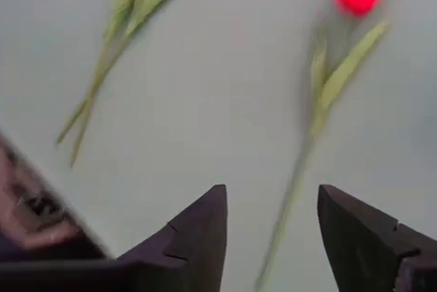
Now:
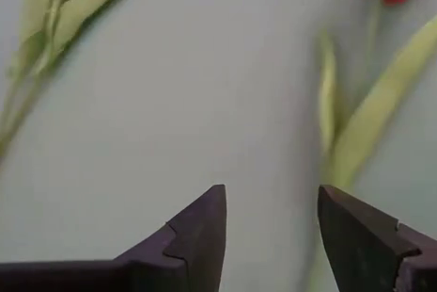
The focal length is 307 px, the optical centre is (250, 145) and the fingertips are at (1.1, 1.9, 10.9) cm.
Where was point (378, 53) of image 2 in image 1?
[348, 43]
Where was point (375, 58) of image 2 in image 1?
[347, 46]
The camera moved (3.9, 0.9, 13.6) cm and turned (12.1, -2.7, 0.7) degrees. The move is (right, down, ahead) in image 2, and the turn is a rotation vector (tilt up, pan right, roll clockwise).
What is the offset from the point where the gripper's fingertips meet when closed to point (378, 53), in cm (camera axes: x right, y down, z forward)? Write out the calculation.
Same point in image 1: (348, 43)
Lens distortion: small
With the camera's turn undone = (348, 43) rotated by (-12.1, 2.7, -0.7) degrees = (358, 109)
Parallax in y = 109 − 53 = 56 px
Pixels from centre = 109 − 145 = -36 px
Depth = (focal length × move down − pixels from centre × move ahead) ÷ parallax = (307 × 0.9 − (-36) × 13.6) ÷ 56 = (276.3 − (-489.6)) ÷ 56 = 765.9 ÷ 56 = 13.7 cm
Right of the camera = (x − centre x) × depth ÷ focal length = (378 − 250) × 13.7 ÷ 307 = 5.7 cm
Down from the camera = (y − centre y) × depth ÷ focal length = (53 − 145) × 13.7 ÷ 307 = -4.1 cm
Offset = (right, down, depth) − fingertips = (5.7, -4.1, 13.7) − (1.1, 1.9, 10.9) = (4.6, -6.0, 2.8) cm
Would closing now pinch that exact spot? no
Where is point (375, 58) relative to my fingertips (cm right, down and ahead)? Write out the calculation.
Same point in image 1: (347, 46)
Lens distortion: small
With the camera's turn undone = (347, 46) rotated by (-12.1, 2.7, -0.7) degrees = (358, 112)
Parallax in y = 112 − 58 = 54 px
Pixels from centre = 112 − 145 = -33 px
Depth = (focal length × move down − pixels from centre × move ahead) ÷ parallax = (307 × 0.9 − (-33) × 13.6) ÷ 54 = (276.3 − (-448.8)) ÷ 54 = 725.1 ÷ 54 = 13.4 cm
Right of the camera = (x − centre x) × depth ÷ focal length = (375 − 250) × 13.4 ÷ 307 = 5.5 cm
Down from the camera = (y − centre y) × depth ÷ focal length = (58 − 145) × 13.4 ÷ 307 = -3.8 cm
Offset = (right, down, depth) − fingertips = (5.5, -3.8, 13.4) − (1.1, 1.9, 10.9) = (4.4, -5.7, 2.5) cm
Would closing now pinch that exact spot? no
